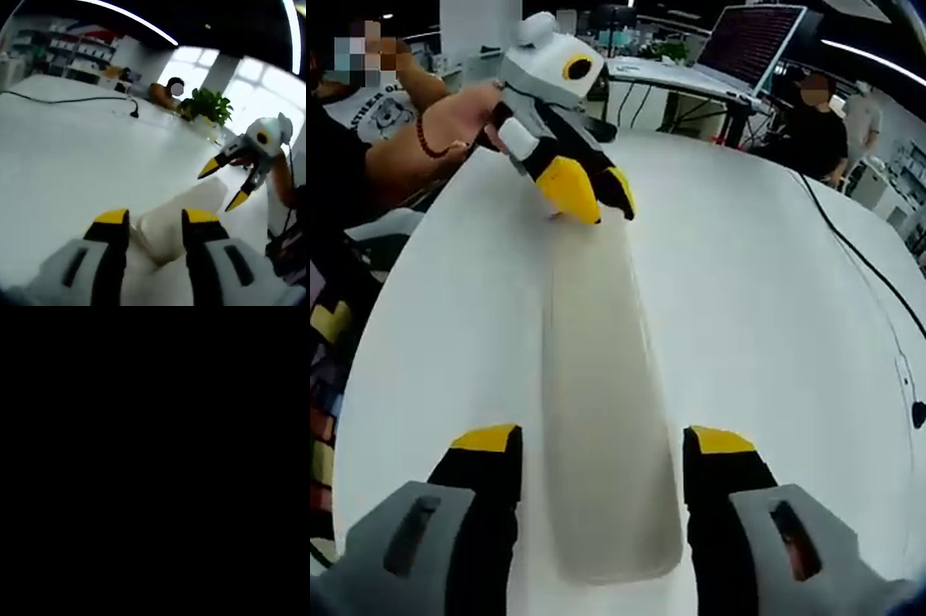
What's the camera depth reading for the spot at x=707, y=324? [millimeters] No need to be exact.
192

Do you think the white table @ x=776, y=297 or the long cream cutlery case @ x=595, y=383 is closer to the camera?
long cream cutlery case

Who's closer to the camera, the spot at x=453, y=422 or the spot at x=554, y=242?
spot at x=453, y=422

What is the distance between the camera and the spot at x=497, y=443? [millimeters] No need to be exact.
86

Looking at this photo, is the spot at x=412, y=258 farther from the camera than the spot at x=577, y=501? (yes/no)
yes

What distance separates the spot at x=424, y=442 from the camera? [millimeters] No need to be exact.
117

